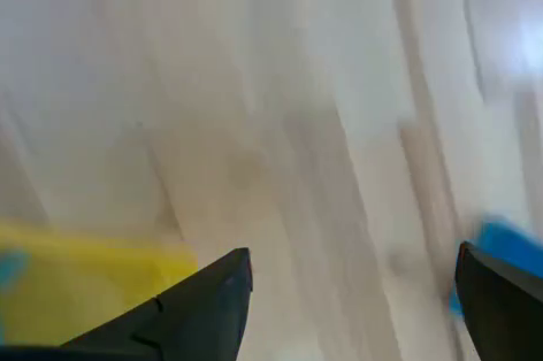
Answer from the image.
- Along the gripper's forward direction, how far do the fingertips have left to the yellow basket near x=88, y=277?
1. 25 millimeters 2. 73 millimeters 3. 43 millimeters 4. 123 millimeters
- 3. 43 millimeters
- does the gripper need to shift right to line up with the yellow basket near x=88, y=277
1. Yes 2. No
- 2. No
